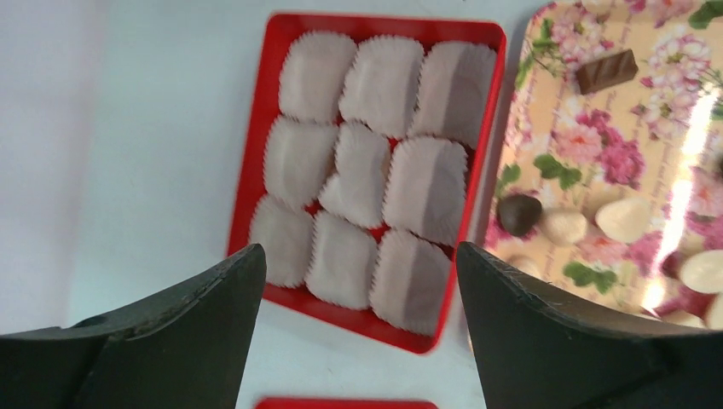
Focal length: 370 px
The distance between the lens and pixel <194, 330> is 0.087 m.
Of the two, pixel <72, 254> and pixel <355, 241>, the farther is pixel <72, 254>.
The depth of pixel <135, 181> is 0.454 m.
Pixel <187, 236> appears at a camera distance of 0.427 m.
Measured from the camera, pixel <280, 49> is 0.340 m away.
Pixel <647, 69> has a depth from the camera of 0.271 m.
